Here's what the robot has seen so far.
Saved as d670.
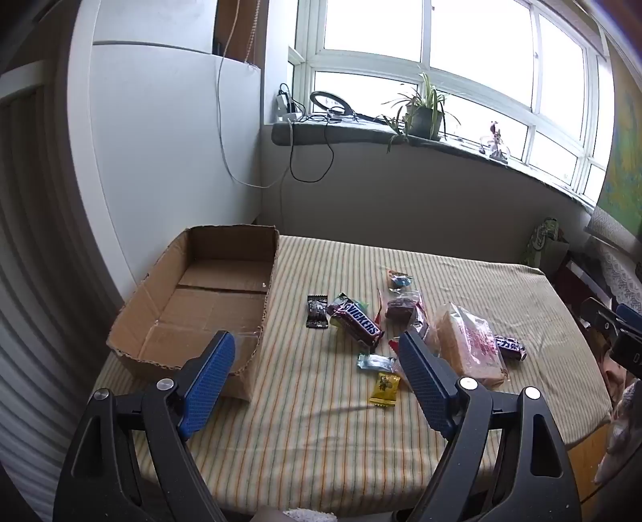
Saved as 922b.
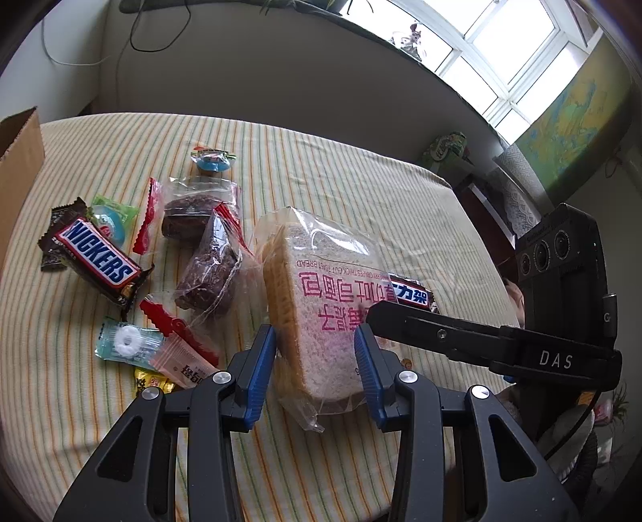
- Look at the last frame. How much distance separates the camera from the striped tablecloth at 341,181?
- 26.7cm
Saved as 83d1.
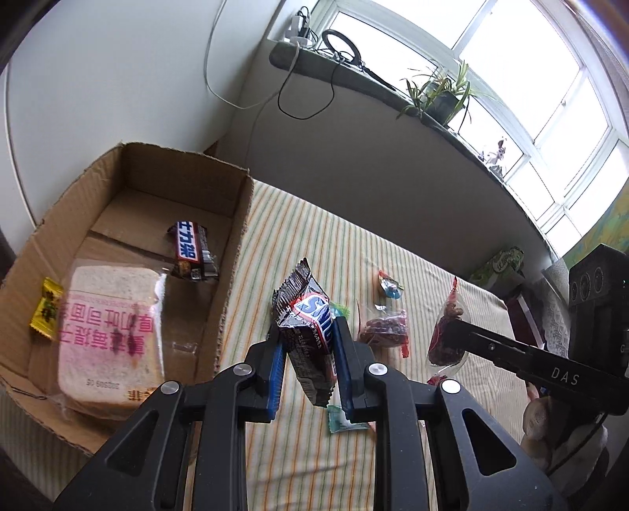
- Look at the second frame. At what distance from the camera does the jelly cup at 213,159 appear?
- 18.0cm
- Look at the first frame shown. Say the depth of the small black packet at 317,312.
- 31.8cm
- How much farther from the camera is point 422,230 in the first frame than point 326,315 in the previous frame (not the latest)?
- 70.1cm
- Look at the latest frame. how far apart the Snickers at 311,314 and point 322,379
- 3.1cm
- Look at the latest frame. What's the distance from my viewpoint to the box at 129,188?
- 21.8cm
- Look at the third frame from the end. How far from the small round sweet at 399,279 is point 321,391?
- 21.2cm
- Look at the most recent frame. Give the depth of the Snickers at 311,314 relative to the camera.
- 10.3cm
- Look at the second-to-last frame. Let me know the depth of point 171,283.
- 13.6cm
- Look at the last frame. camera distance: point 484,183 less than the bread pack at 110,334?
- No
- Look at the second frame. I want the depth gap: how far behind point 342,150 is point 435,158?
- 46.1cm
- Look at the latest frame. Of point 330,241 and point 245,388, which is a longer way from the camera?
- Point 330,241
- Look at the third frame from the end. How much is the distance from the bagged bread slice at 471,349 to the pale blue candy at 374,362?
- 11.3cm
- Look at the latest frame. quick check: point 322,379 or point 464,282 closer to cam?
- Point 322,379
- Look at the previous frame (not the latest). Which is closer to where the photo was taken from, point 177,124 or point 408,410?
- Point 408,410
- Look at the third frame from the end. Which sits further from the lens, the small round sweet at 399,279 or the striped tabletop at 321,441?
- The small round sweet
